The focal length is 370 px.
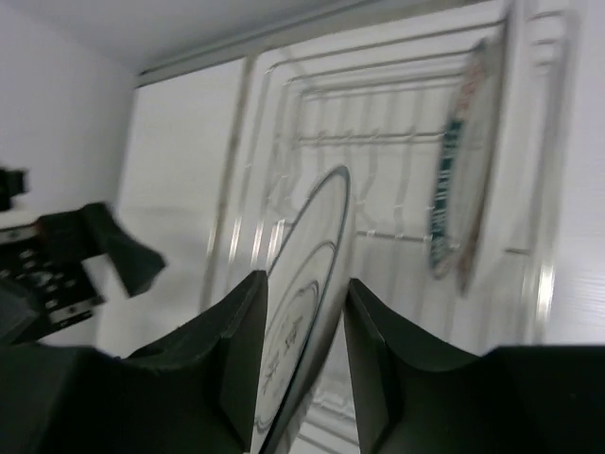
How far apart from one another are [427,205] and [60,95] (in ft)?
2.41

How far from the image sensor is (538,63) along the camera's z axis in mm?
347

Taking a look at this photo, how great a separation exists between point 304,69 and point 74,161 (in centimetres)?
53.5

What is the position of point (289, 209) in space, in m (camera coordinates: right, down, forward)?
(-0.026, -0.029, 0.487)

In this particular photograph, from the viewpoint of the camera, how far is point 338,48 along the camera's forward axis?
48.3 centimetres

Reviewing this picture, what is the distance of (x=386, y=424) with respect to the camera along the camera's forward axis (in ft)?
0.23

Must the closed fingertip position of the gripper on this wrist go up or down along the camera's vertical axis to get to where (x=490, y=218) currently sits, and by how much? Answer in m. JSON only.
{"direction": "up", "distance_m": 0.029}

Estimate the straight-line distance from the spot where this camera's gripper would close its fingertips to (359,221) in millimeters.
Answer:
286

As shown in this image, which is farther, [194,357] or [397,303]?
[397,303]

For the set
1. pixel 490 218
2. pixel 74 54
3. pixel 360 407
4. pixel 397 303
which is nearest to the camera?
pixel 360 407

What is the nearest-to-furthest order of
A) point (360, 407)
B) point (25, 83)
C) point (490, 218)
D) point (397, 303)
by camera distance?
point (360, 407) → point (490, 218) → point (397, 303) → point (25, 83)

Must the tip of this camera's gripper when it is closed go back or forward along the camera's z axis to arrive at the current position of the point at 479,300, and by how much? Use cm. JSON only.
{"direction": "forward", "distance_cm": 19.6}

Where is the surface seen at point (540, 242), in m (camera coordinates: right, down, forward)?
(0.205, 0.010, 0.327)

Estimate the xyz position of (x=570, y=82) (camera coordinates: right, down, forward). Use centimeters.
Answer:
(23.7, -13.5, 33.3)

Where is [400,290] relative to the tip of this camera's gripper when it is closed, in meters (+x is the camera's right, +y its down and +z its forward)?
(0.098, 0.040, 0.240)

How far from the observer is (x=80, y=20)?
2.070 ft

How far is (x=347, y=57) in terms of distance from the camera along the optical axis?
47.2cm

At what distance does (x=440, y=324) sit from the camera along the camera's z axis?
1.187ft

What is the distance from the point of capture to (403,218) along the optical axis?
399 millimetres

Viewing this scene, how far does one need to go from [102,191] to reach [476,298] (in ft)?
2.52

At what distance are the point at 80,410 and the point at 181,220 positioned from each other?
597mm

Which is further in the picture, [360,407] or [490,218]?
[490,218]

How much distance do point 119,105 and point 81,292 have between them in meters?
0.63

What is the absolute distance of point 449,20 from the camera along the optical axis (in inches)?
16.08

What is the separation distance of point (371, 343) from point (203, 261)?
1.662ft

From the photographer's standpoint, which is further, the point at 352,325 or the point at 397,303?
the point at 397,303

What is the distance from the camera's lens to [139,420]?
1.84 inches
